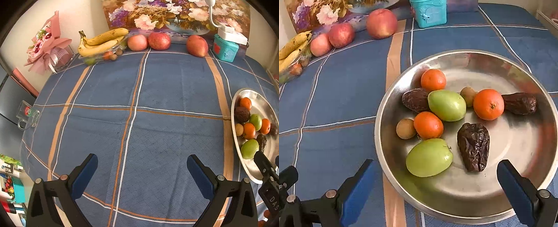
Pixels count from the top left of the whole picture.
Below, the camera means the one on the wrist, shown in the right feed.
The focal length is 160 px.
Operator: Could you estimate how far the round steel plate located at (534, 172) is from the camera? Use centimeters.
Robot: 13.5 centimeters.
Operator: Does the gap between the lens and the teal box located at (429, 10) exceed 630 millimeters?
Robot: Nope.
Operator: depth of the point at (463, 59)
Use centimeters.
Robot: 22.7 centimeters.
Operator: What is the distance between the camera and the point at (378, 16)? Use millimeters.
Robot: 298 millimeters.
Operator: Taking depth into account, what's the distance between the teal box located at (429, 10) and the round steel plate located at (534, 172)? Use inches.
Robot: 14.2 inches.
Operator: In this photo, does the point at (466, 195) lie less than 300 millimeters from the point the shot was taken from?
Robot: Yep.
